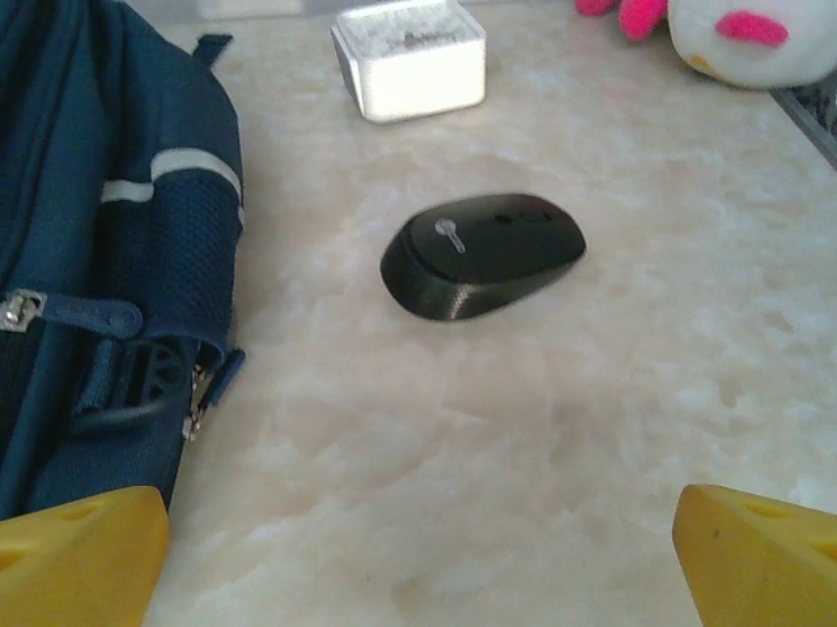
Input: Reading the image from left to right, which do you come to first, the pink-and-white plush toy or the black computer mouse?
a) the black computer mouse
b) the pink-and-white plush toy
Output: a) the black computer mouse
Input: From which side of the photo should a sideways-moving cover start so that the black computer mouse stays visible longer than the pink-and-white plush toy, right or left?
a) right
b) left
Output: a) right
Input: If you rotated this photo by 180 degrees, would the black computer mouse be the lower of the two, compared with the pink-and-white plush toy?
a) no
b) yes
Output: a) no
